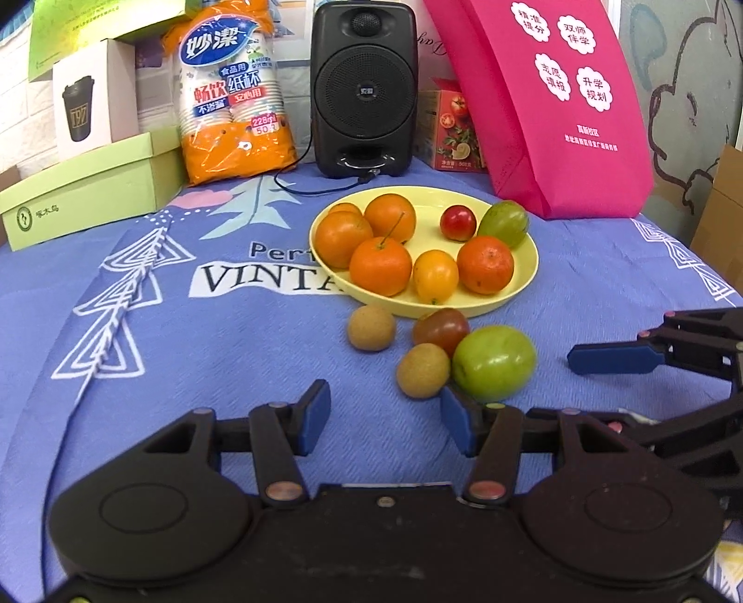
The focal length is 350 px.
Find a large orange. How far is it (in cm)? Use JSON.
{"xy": [342, 231], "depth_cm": 23.9}
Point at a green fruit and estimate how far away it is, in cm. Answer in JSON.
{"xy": [493, 361], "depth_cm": 15.3}
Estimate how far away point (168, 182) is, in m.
0.339
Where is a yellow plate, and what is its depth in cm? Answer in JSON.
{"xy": [429, 202], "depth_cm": 34.1}
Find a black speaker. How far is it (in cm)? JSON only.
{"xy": [365, 45], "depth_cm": 31.2}
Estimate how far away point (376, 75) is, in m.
0.335
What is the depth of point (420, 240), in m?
0.294
